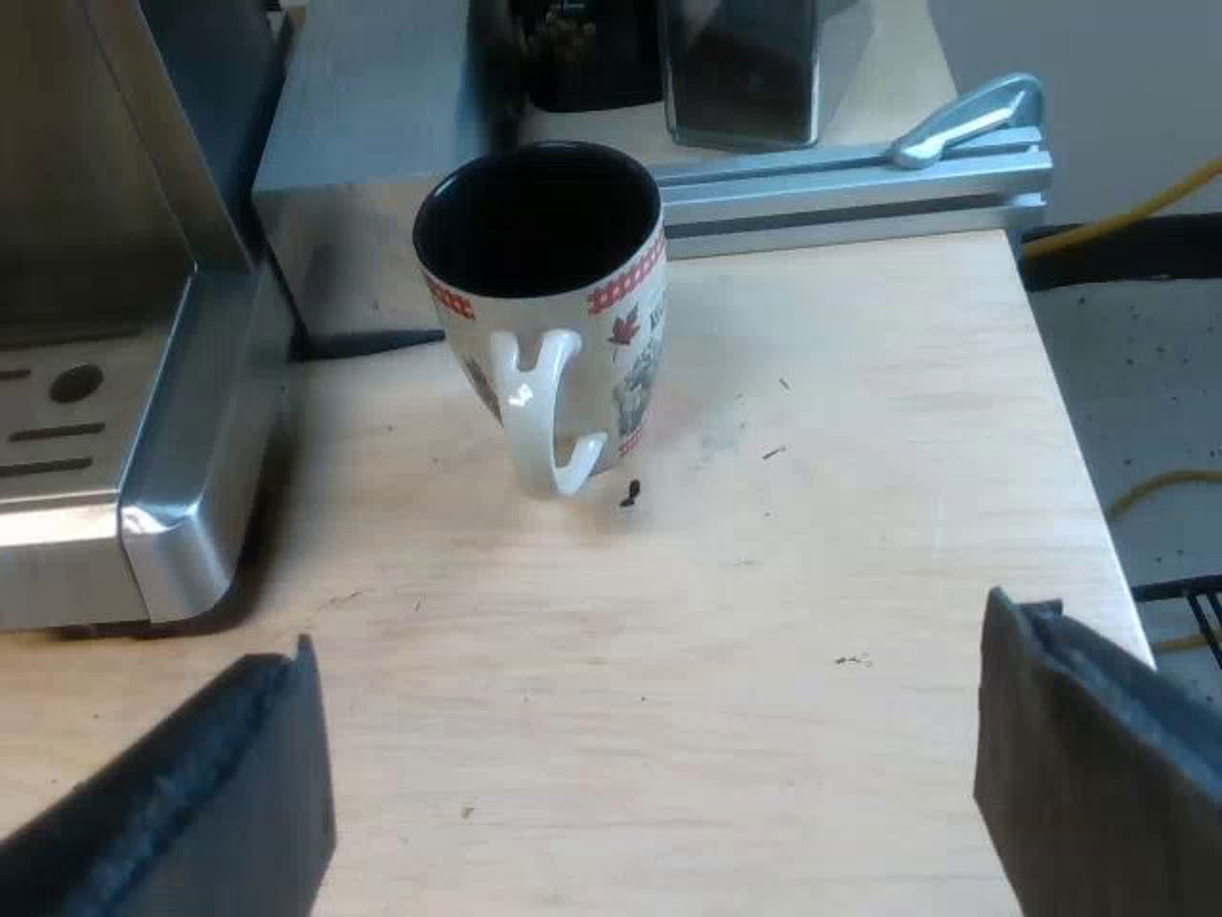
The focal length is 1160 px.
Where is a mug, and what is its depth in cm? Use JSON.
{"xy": [564, 325], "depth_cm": 36.2}
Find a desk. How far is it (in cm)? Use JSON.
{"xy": [821, 575], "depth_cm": 40.3}
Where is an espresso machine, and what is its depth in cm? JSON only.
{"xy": [172, 478], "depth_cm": 38.2}
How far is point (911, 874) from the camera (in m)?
0.330
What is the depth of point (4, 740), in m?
0.395
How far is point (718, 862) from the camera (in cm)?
33.8
